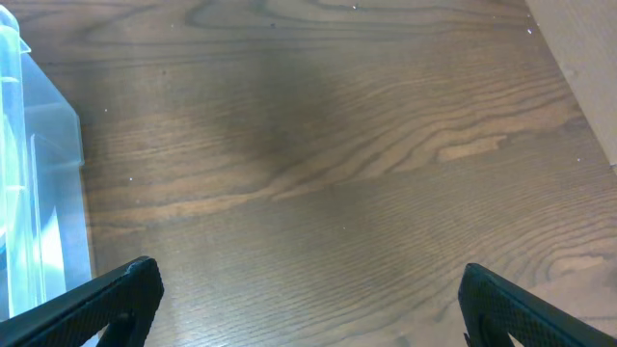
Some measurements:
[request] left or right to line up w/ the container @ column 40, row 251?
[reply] Left.
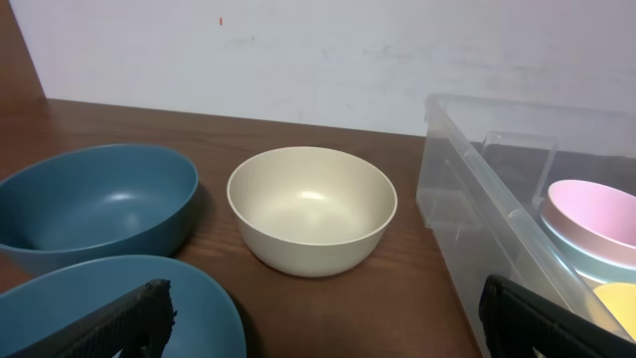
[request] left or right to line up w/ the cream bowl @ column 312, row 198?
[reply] Left.
